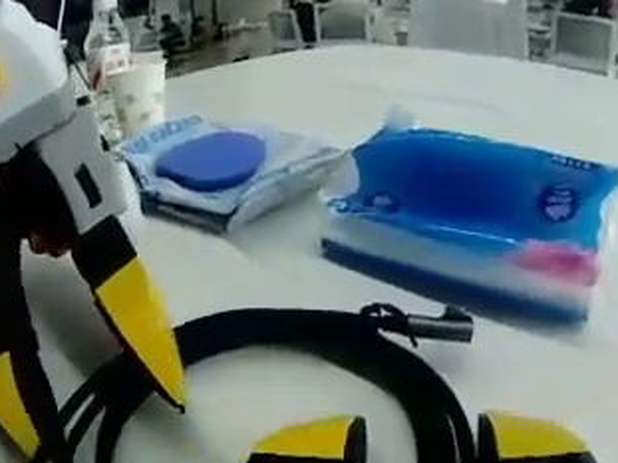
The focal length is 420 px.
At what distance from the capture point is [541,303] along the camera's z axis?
152 millimetres

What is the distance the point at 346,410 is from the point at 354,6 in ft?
10.67

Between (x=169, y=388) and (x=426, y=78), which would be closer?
(x=169, y=388)

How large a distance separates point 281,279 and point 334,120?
0.910 feet

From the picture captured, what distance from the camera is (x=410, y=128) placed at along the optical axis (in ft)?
0.67

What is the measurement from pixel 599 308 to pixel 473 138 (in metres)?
0.10

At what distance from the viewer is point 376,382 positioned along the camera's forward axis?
0.474ft

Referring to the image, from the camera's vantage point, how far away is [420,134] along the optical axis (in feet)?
0.64

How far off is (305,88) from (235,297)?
489 mm

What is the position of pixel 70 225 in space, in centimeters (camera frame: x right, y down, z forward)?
(-9.5, -0.2, 14.6)

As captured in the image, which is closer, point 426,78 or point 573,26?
point 426,78

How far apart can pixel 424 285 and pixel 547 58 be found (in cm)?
271.9

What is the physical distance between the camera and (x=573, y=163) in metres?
0.15

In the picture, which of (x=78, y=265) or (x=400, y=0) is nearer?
(x=78, y=265)

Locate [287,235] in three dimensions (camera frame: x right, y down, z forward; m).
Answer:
(-0.013, 0.002, 0.242)

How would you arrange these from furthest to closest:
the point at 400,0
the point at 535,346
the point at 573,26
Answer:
the point at 400,0, the point at 573,26, the point at 535,346

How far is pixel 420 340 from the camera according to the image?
0.523ft

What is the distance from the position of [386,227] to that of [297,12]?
365.1cm

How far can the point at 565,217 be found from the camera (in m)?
0.16

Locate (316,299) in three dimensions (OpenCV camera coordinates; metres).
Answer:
(0.003, 0.031, 0.191)

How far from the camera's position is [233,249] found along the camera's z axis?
0.23 metres

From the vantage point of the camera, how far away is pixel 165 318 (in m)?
0.13

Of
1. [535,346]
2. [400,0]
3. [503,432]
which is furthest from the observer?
[400,0]
